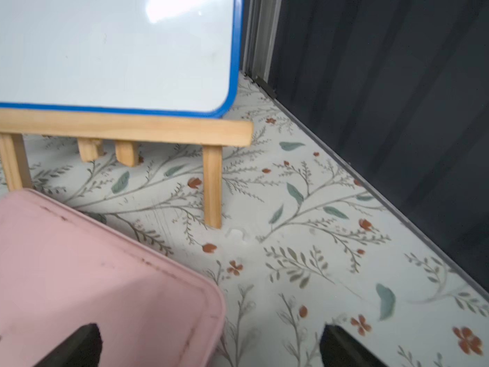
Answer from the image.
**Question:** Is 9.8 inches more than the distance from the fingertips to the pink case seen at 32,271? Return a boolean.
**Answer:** True

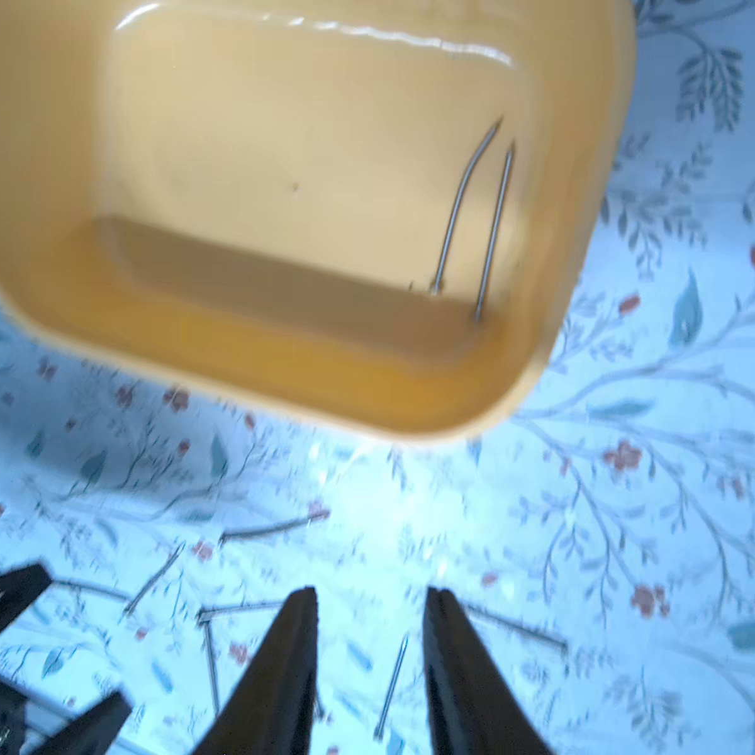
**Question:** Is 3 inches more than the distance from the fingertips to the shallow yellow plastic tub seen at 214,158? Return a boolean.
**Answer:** False

